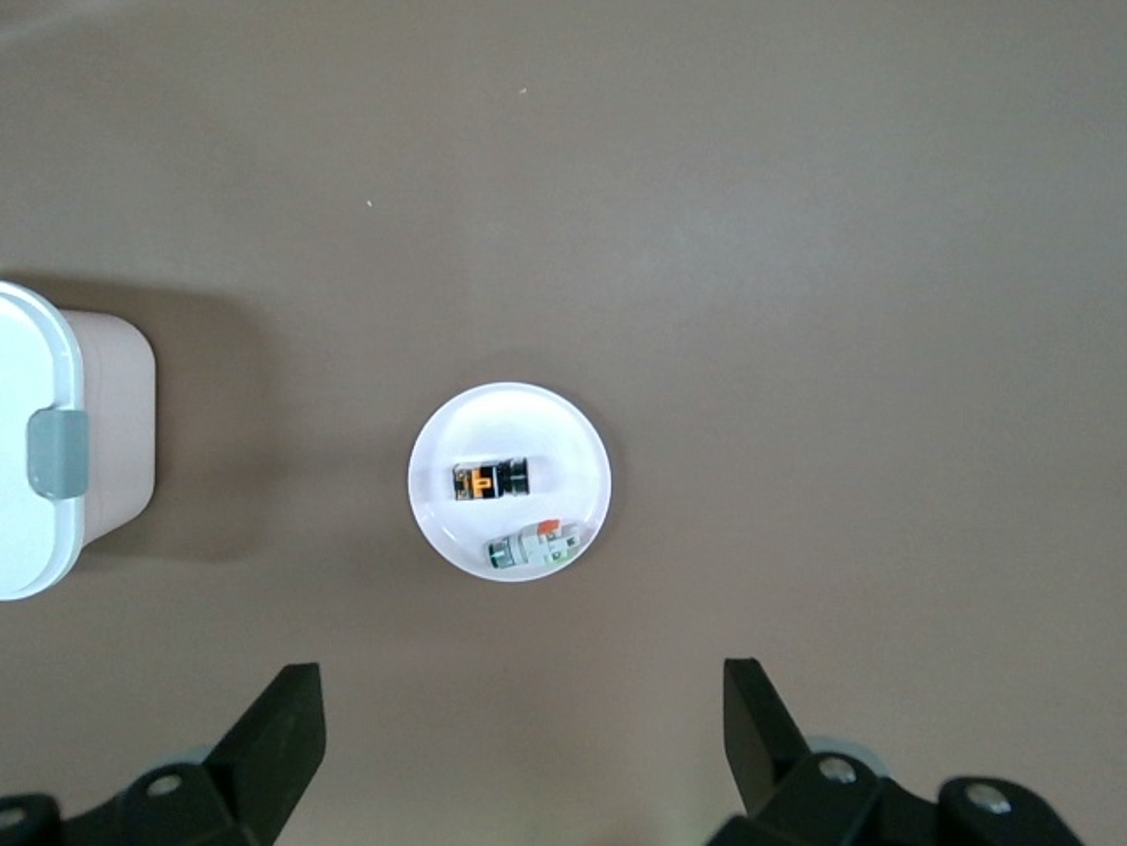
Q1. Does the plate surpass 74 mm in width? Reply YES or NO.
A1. YES.

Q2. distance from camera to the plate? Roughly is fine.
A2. Estimated at 625 mm.

